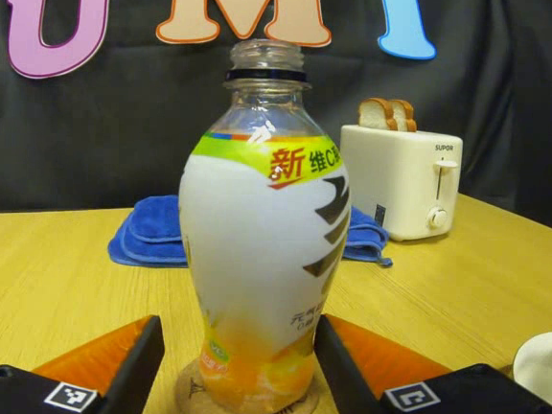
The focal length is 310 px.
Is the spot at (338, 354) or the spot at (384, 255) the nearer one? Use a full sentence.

Checking the spot at (338, 354) against the spot at (384, 255), the one with less depth is the spot at (338, 354).

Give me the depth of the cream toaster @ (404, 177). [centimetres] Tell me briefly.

The cream toaster @ (404, 177) sits 37.5 cm from the camera.

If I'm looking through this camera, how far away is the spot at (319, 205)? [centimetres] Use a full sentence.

The spot at (319, 205) appears at a camera distance of 9.1 cm.

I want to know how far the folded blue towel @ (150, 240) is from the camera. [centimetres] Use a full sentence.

Seen from the camera, the folded blue towel @ (150, 240) lies at a depth of 34.1 cm.

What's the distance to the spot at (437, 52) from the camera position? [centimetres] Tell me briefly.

The depth at the spot at (437, 52) is 62.7 cm.

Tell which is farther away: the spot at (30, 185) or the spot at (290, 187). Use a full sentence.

Given the spot at (30, 185) and the spot at (290, 187), the farther one from the lens is the spot at (30, 185).

